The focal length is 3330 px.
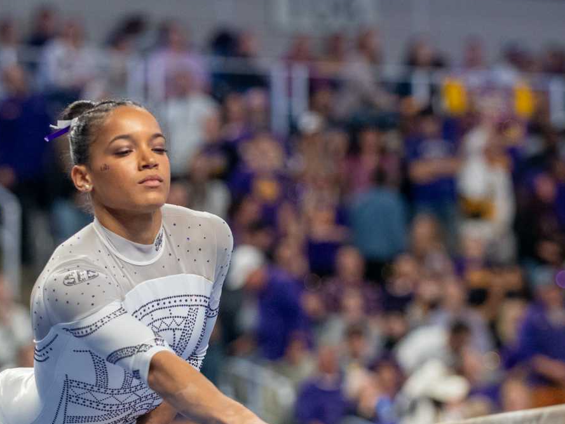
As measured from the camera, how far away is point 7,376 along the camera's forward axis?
681 centimetres

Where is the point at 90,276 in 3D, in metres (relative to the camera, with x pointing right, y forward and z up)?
(-0.36, 6.21, -0.12)

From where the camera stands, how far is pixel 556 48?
29081mm

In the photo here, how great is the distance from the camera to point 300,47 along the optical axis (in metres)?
26.4

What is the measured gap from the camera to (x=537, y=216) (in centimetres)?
2347

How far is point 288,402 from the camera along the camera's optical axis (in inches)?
751

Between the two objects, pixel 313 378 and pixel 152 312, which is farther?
pixel 313 378

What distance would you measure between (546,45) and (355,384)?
43.7ft

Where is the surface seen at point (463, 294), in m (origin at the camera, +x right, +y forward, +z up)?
(1.16, 21.31, -0.52)

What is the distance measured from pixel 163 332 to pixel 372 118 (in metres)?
18.0

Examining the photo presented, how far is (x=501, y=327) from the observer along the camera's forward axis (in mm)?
21091

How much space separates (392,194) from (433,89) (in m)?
4.20

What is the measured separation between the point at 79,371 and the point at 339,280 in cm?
1516

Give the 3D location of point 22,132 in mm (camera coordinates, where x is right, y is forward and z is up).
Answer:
(-1716, 21963, 525)

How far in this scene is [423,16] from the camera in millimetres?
31309

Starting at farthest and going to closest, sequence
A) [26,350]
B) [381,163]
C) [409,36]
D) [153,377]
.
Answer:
[409,36], [381,163], [26,350], [153,377]

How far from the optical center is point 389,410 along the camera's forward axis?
18444 mm

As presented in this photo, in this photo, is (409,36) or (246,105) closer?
(246,105)

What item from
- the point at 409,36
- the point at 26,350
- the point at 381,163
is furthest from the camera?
the point at 409,36

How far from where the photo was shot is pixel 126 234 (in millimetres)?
6526

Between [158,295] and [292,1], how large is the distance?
2434 cm

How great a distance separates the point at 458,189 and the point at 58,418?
17.2 metres

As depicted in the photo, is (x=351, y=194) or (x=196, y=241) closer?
(x=196, y=241)
